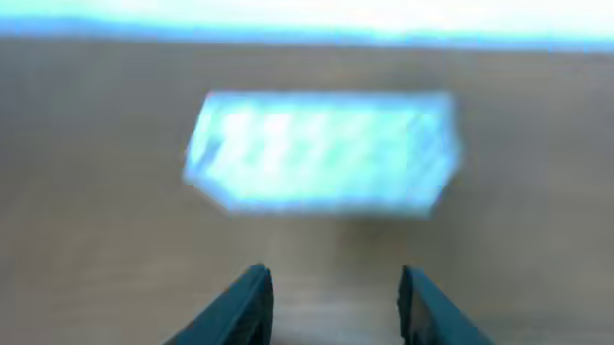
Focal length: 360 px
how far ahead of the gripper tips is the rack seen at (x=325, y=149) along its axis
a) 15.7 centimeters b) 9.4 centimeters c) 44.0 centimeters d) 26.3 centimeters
a
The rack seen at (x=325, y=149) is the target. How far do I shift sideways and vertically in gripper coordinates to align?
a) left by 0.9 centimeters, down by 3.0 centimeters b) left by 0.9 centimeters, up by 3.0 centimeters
a
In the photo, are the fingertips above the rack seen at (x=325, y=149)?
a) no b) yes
a
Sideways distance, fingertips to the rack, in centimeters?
Left by 0.9 centimeters.
